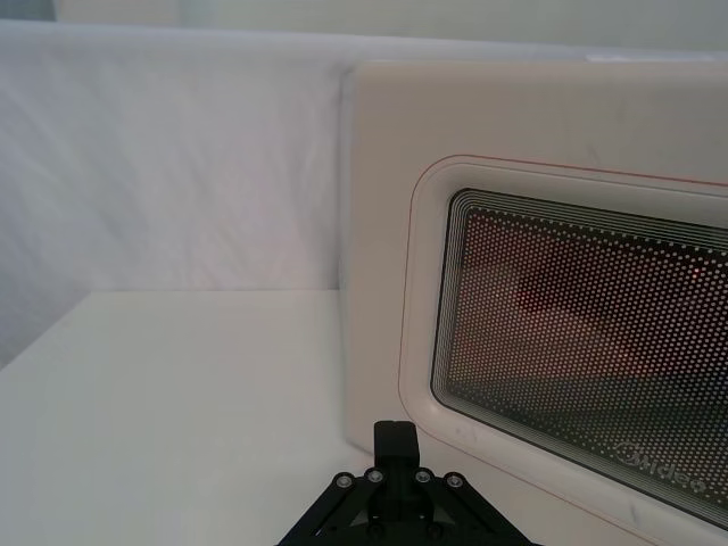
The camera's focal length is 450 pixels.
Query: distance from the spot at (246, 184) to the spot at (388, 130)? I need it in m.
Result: 0.335 m
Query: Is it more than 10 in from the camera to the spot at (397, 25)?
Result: yes
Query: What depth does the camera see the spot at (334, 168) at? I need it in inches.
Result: 20.6 in
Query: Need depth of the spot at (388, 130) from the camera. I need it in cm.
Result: 22.1 cm
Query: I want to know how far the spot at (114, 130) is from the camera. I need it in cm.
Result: 47.6 cm
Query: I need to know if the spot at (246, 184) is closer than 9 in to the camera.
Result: no
